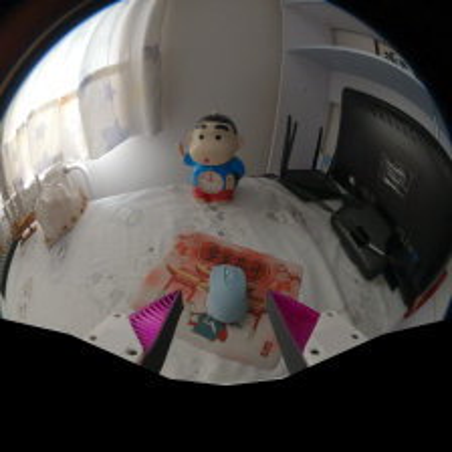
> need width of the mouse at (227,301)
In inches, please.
2.1 inches
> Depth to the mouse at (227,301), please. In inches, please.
9.1 inches
